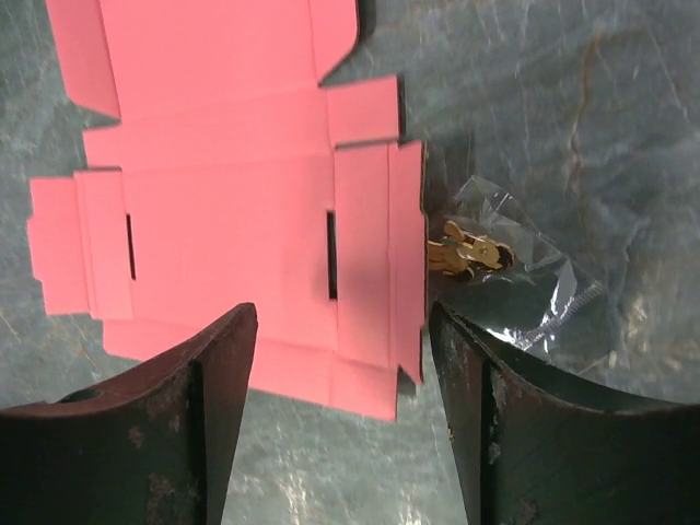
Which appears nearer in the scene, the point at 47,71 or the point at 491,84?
the point at 491,84

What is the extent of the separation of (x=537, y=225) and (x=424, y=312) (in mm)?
46

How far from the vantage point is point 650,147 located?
115 millimetres

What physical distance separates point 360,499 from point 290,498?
0.135 ft

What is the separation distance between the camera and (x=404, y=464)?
0.568 ft

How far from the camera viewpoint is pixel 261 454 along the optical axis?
212mm

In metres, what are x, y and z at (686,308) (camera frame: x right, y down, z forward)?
(0.094, 0.013, 0.118)

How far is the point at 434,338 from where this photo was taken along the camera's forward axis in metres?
0.146

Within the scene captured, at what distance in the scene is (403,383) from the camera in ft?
0.544

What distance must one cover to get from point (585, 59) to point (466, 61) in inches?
1.31

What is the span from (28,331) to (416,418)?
29.1cm

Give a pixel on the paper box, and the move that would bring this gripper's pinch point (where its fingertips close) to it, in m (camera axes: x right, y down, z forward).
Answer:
(242,219), offset (-0.044, -0.037, 0.037)

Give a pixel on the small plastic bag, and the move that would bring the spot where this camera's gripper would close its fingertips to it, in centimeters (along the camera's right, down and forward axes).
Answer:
(514, 275), offset (5.6, -1.4, -1.1)

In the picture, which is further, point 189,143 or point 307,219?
point 189,143

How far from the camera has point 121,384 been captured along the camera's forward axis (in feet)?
0.271

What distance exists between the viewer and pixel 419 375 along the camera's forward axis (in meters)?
0.156

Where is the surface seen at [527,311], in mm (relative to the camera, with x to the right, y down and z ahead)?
(58, 16, 138)

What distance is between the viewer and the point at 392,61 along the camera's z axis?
143 mm

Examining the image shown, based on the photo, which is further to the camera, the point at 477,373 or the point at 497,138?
the point at 497,138
